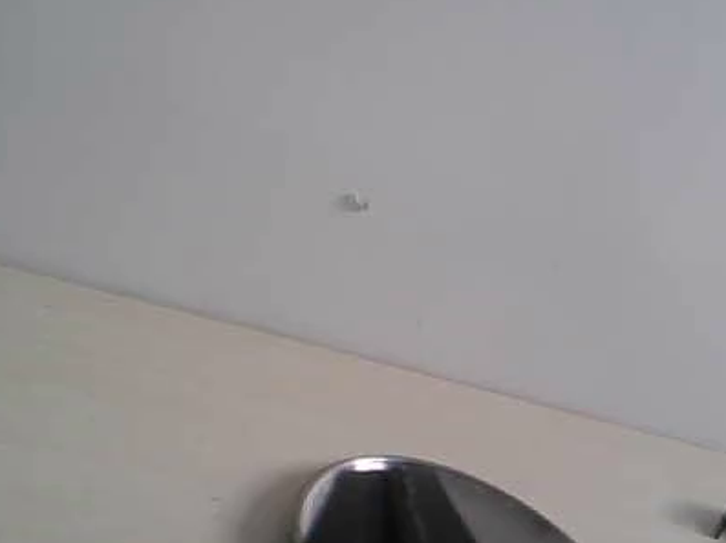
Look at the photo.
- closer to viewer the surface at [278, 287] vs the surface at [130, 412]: The surface at [130, 412]
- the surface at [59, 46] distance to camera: 24.0 inches
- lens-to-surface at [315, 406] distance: 25.0 inches
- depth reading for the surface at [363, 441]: 24.2 inches
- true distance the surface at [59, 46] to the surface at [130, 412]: 9.8 inches
